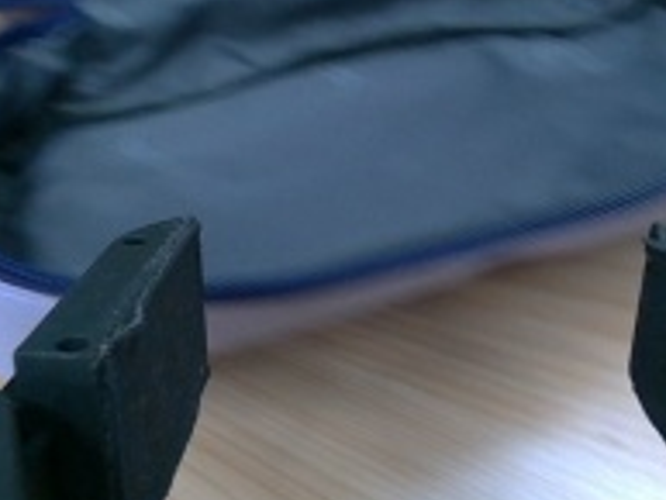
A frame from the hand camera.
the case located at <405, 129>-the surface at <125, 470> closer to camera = surface at <125, 470>
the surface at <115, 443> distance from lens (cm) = 7.3
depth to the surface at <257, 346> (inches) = 6.9
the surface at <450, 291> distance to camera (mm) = 182
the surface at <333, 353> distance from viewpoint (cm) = 17.4
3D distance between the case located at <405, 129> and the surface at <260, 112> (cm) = 4.2
